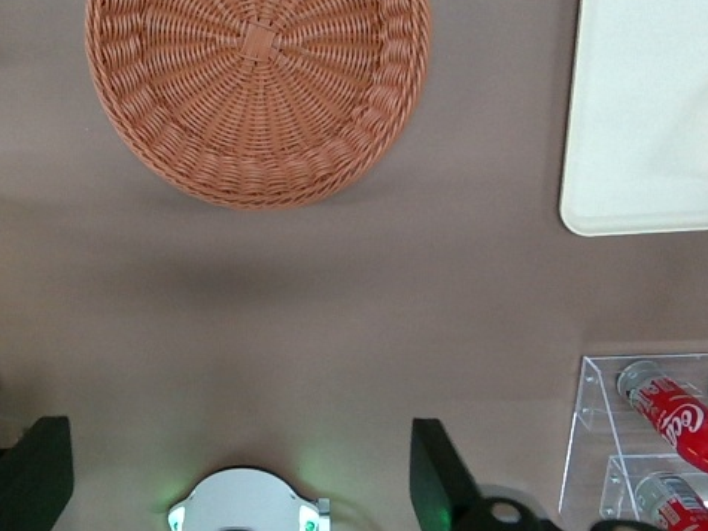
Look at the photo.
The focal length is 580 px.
Prompt: how much further does the gripper need to advance to be level with the reddish-brown woven basket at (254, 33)
(Unit: centimeters) Number only.
Response: 39.4

Prompt: Vertical misalignment, gripper frame, to the reddish-brown woven basket: how much and which way in centimeters?
Response: 17.8 up

